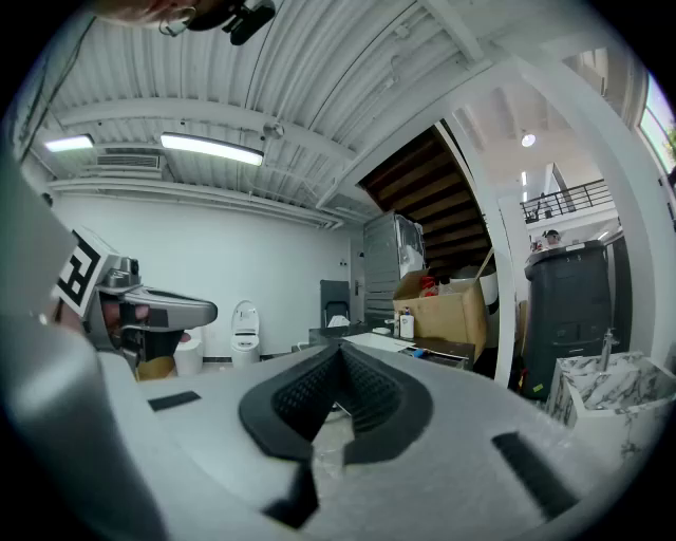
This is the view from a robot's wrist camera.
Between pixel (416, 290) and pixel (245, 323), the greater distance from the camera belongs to pixel (245, 323).
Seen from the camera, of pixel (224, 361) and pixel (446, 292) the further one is pixel (224, 361).
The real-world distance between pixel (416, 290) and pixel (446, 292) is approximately 1.5 ft.
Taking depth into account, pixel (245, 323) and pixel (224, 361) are 2.3 ft apart.
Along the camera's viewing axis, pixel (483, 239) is 6.1 ft out.
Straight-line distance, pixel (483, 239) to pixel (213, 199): 13.4 ft.
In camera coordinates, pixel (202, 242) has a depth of 6.7 ft.
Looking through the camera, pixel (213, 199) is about 6.4 ft away.
